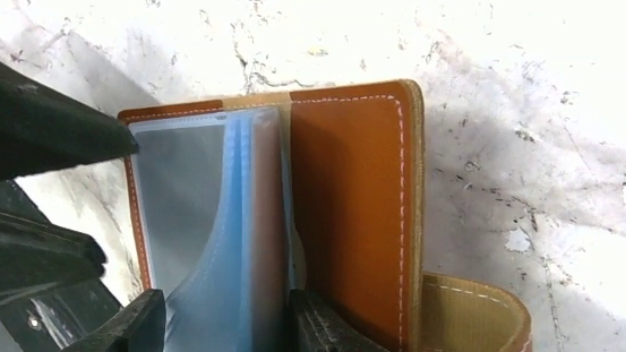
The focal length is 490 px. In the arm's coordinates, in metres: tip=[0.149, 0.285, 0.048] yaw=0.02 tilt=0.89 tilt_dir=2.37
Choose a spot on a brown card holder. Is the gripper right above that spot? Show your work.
Brown card holder: pixel (448, 318)
Where the gripper would land: (228, 298)
Error right in the picture ≈ 0.059 m
Error up in the picture ≈ 0.004 m
Picture right, in the arm's axes = (cos(yaw), sin(yaw)) = (cos(0.02), sin(0.02)) = (1.000, 0.020)
Picture up, in the arm's axes = (-sin(yaw), cos(yaw)) = (-0.020, 1.000)
Move = error right · picture right + error up · picture up = 0.059 · (1.000, 0.020) + 0.004 · (-0.020, 1.000) = (0.059, 0.005) m
Goal = tip + move = (0.149, 0.285) + (0.059, 0.005) = (0.208, 0.290) m
Length of the move = √(0.059² + 0.005²) = 0.059 m
Lined up (within 0.02 m)? 0.059 ≥ 0.02, so no
